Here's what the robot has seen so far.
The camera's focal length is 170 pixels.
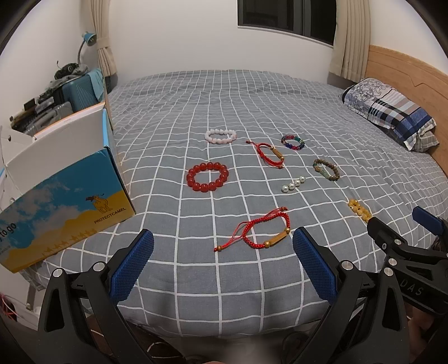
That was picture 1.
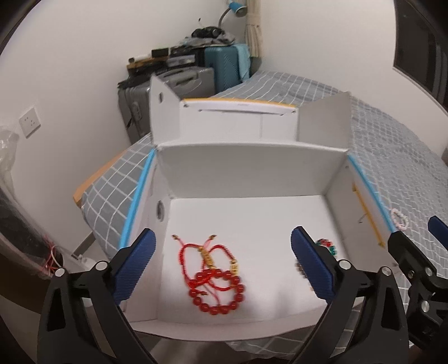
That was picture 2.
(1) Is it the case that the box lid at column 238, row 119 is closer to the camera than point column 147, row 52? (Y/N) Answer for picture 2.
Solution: Y
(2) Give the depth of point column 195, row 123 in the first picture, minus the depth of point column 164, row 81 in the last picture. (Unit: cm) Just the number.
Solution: -9.9
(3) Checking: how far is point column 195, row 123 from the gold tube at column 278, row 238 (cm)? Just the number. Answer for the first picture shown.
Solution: 38.9
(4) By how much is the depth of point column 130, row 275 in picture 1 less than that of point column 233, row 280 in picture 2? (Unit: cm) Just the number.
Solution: 14.0
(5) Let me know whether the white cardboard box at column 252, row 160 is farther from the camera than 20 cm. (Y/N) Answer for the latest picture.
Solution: Y
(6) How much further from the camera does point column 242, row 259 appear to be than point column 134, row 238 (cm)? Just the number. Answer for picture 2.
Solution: 9.1
